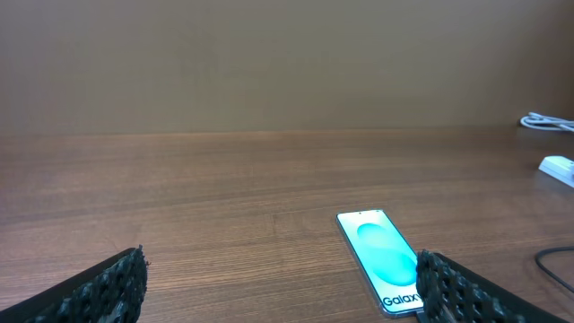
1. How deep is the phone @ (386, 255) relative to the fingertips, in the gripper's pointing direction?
approximately 17.7 cm
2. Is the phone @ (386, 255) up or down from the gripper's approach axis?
down
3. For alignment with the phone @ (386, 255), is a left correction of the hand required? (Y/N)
N
